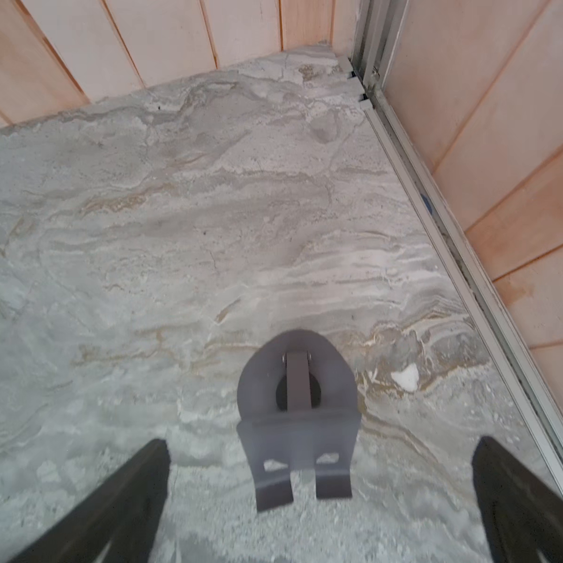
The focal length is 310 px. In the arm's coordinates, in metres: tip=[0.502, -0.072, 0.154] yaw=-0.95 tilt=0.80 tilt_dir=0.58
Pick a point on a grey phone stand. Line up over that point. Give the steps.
Grey phone stand: at (309, 444)
Where the gripper would land: (311, 432)
Gap right in the image ~ 0.000 m
Gap up in the image ~ -0.006 m
Image right, in the arm's axes = (cos(yaw), sin(yaw)) = (cos(-0.95), sin(-0.95)) = (0.582, -0.813)
Image up, in the arm's axes = (-sin(yaw), cos(yaw)) = (0.813, 0.582)
Move = gap right * image right + gap up * image up = 0.000 * (0.582, -0.813) + (-0.006) * (0.813, 0.582) = (-0.005, -0.003) m
Goal = tip + move = (0.502, -0.072) + (-0.005, -0.003) = (0.497, -0.075) m
Length of the move = sqrt((-0.005)**2 + (-0.003)**2) = 0.006 m
Already lined up (within 0.02 m)? 0.006 < 0.02, so yes
